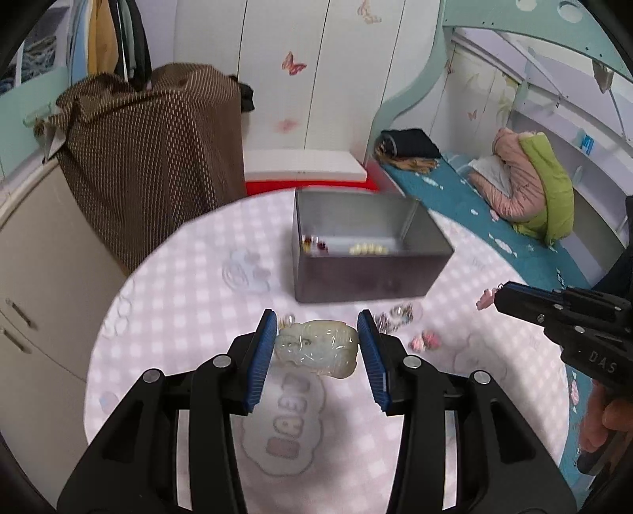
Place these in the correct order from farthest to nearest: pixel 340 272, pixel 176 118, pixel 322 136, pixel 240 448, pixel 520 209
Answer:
pixel 322 136, pixel 520 209, pixel 176 118, pixel 340 272, pixel 240 448

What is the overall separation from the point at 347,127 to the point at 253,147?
21.25 inches

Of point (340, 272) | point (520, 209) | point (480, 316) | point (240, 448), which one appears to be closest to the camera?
point (240, 448)

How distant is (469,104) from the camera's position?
1.16m

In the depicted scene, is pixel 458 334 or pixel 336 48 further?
pixel 336 48

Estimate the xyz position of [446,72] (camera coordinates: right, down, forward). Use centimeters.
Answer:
(78.7, -110.6, 100.4)

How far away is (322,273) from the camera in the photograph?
0.635 feet

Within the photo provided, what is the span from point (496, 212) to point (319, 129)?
3.564 ft

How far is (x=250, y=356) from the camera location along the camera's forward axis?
0.08 metres

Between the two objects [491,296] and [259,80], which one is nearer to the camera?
[491,296]

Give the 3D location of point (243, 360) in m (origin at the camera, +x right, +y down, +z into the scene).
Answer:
(-0.027, 0.039, 0.080)

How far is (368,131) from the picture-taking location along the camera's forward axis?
1.27 meters

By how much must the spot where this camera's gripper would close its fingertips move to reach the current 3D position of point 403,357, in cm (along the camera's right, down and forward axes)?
(3.3, 0.4, -4.9)

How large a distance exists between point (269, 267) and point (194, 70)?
3.026 ft

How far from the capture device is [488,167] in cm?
108.5

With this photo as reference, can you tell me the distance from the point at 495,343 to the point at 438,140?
155.9 cm

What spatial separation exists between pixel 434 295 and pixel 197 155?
56.1cm

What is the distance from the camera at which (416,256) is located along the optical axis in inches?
7.58

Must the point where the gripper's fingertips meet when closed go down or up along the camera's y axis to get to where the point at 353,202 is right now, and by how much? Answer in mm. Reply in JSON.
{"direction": "up", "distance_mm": 91}

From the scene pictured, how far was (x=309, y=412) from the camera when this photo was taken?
154 mm

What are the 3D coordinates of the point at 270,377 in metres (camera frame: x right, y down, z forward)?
(-0.036, 0.096, 0.170)

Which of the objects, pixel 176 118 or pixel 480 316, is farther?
pixel 176 118

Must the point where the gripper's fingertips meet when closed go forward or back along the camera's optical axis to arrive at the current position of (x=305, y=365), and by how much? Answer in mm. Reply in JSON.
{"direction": "back", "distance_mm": 18}

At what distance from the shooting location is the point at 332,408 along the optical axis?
6.20 inches

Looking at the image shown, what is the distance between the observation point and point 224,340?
0.612ft

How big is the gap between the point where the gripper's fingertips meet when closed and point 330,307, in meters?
0.10
